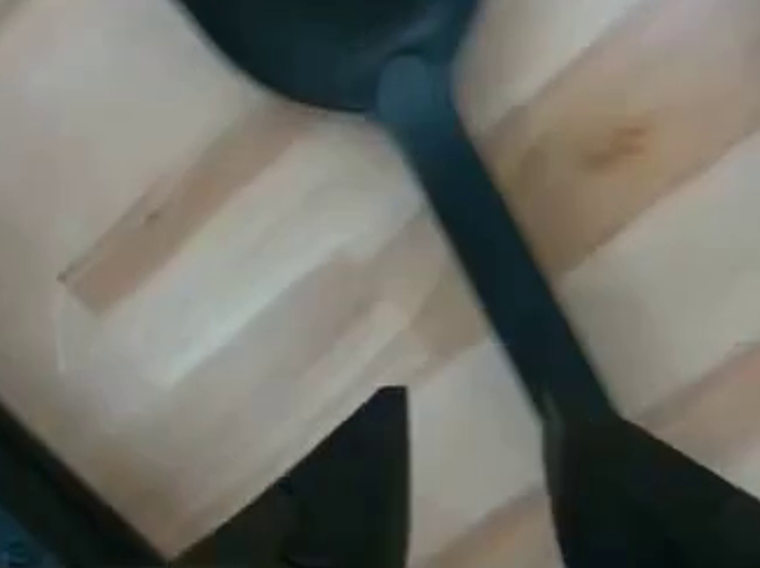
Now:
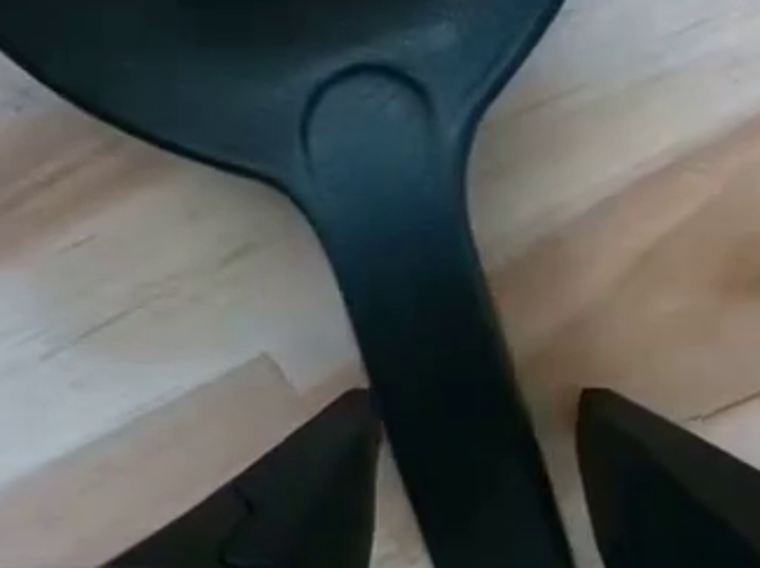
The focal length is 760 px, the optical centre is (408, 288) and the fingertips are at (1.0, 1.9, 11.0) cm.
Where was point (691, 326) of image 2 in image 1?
[565, 189]
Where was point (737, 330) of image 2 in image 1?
[593, 187]
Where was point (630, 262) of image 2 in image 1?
[524, 155]
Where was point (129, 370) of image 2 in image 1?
[272, 269]
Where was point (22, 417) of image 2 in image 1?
[224, 304]
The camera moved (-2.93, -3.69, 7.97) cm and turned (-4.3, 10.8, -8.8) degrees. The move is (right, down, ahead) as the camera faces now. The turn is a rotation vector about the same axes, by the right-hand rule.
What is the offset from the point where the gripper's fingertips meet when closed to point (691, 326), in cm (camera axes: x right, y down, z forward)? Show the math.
Same point in image 1: (565, 189)
Lens distortion: small
With the camera's turn undone = (565, 189) rotated by (4.3, -10.8, 8.8) degrees = (438, 147)
Disparity in x = 438 - 691 = -253 px
Pixels from centre = 438 - 408 = 30 px
Depth = (focal length * move right - pixels from centre * move ahead) / disparity = (760 * (-2.93) - 30 * 7.97) / (-253) = (-2226.8 - 239.1) / (-253) = -2465.9 / (-253) = 9.7 cm
Right of the camera = (x - centre x) * depth / focal length = (691 - 408) * 9.7 / 760 = 3.6 cm
Down from the camera = (y - centre y) * depth / focal length = (326 - 288) * 9.7 / 760 = 0.5 cm
Offset = (right, down, depth) - fingertips = (3.6, 0.5, 9.7) - (1.0, 1.9, 11.0) = (2.6, -1.4, -1.3) cm
Between the fingers? maybe
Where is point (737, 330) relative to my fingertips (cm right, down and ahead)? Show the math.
Same point in image 1: (593, 187)
Lens distortion: small
With the camera's turn undone = (593, 187) rotated by (4.3, -10.8, 8.8) degrees = (465, 150)
Disparity in x = 465 - 737 = -272 px
Pixels from centre = 465 - 408 = 57 px
Depth = (focal length * move right - pixels from centre * move ahead) / disparity = (760 * (-2.93) - 57 * 7.97) / (-272) = (-2226.8 - 454.29) / (-272) = -2681.09 / (-272) = 9.9 cm
Right of the camera = (x - centre x) * depth / focal length = (737 - 408) * 9.9 / 760 = 4.3 cm
Down from the camera = (y - centre y) * depth / focal length = (330 - 288) * 9.9 / 760 = 0.5 cm
Offset = (right, down, depth) - fingertips = (4.3, 0.5, 9.9) - (1.0, 1.9, 11.0) = (3.3, -1.4, -1.1) cm
Between the fingers? maybe
